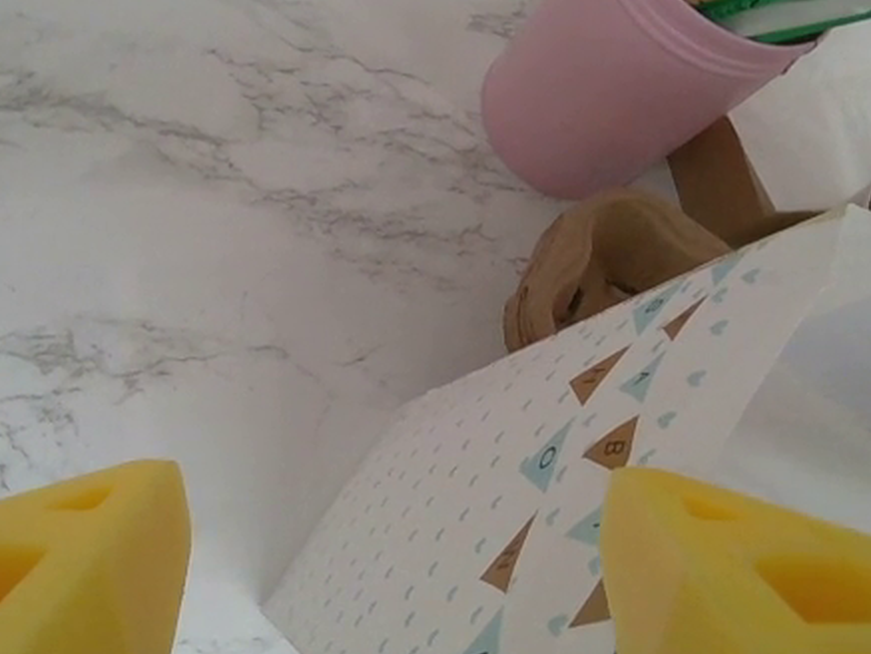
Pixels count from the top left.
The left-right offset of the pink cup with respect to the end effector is 9 cm to the right.
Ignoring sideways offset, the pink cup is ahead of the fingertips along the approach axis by 27 cm.
